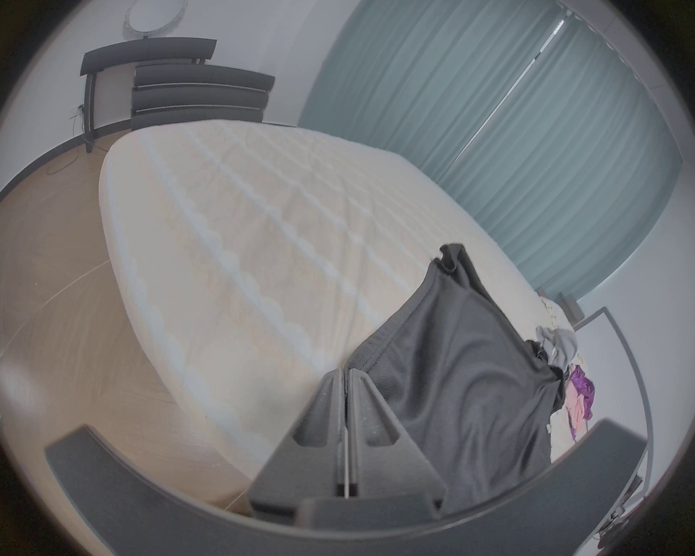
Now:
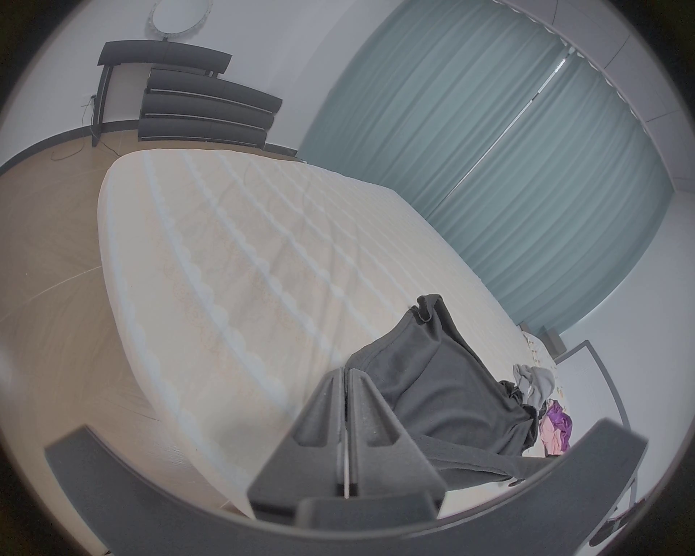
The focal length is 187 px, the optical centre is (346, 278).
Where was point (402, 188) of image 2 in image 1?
[408, 154]
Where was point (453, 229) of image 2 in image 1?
[464, 194]
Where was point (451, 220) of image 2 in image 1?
[462, 184]
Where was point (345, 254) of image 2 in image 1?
[360, 205]
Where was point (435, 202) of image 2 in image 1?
[443, 166]
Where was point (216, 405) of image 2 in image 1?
[227, 358]
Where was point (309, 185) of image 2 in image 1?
[314, 146]
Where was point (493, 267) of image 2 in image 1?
[507, 232]
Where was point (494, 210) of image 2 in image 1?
[506, 172]
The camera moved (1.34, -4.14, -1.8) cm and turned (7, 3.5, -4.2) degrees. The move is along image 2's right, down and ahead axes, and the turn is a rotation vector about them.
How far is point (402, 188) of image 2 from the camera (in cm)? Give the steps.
In image 1: (408, 154)
Lens distortion: too large to triangulate
Depth ≈ 153.4 cm
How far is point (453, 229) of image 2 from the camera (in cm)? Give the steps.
In image 1: (464, 194)
Lens distortion: too large to triangulate
Depth ≈ 142.2 cm
